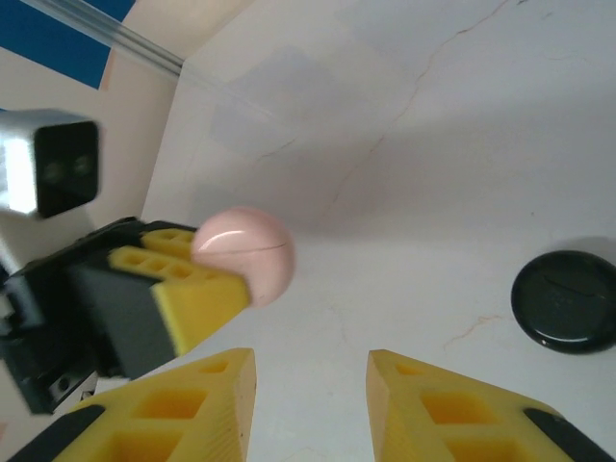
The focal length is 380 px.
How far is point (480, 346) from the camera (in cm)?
21.5
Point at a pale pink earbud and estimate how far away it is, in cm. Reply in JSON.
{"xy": [243, 241], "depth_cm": 16.4}
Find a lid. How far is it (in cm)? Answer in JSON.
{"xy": [563, 293], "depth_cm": 17.5}
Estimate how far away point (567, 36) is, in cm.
22.2
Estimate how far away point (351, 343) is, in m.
0.284
